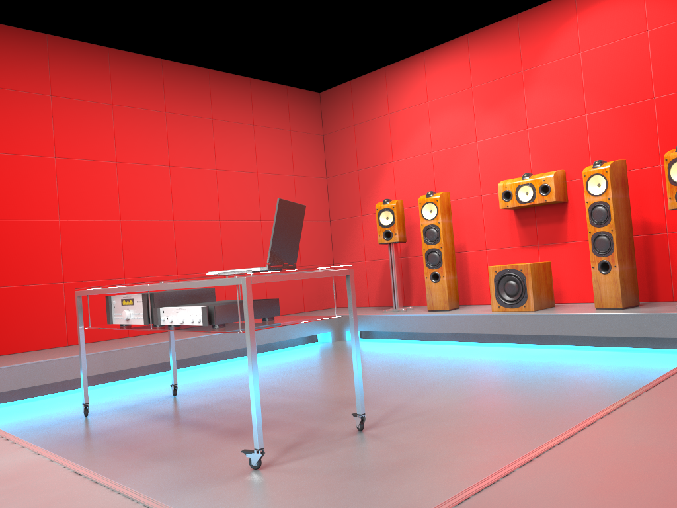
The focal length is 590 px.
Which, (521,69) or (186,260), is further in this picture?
(186,260)

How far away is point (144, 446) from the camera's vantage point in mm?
2474

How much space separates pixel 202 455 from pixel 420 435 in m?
0.85

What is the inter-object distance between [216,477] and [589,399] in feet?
5.51

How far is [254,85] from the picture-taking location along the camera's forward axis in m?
6.15

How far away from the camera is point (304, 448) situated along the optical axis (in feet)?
7.39

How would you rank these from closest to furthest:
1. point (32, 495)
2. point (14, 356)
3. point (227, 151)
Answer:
point (32, 495), point (14, 356), point (227, 151)

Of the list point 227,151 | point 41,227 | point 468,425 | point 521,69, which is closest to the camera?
point 468,425

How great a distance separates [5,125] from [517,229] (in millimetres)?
4210

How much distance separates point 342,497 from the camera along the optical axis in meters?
1.74

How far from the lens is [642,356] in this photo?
357 centimetres

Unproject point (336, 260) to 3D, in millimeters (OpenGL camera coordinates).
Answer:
(-27, -80, -6726)

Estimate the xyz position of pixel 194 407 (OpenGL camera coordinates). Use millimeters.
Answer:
(-777, -826, -3152)

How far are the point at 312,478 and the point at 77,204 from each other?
12.1 feet

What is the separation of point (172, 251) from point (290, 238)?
3111mm

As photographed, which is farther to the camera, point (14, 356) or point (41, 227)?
point (41, 227)

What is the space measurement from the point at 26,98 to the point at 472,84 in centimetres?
376

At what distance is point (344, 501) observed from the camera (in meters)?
1.71

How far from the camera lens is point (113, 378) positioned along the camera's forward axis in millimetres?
4257

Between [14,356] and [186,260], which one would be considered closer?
[14,356]

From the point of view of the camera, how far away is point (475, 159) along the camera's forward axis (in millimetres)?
5389

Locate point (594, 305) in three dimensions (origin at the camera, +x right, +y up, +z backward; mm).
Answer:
(1961, -392, -4489)

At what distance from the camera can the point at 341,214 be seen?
6.64 metres
